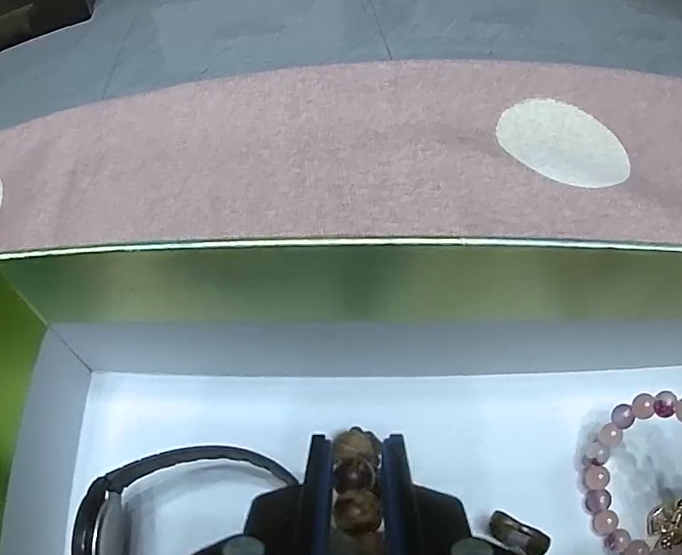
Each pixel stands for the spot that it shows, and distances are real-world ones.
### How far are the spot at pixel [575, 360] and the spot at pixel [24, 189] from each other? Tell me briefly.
About 26.3 cm, straight-line.

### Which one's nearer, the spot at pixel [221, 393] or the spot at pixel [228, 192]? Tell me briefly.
The spot at pixel [221, 393], it seems.

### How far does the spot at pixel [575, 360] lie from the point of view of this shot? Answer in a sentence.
It's roughly 16.4 cm from the lens.

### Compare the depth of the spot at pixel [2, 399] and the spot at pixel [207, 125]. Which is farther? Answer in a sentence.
My answer is the spot at pixel [207, 125].

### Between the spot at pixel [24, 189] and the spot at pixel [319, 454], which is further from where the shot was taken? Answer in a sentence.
It would be the spot at pixel [24, 189].

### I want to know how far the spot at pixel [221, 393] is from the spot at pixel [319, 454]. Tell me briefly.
Roughly 7.0 cm in a straight line.

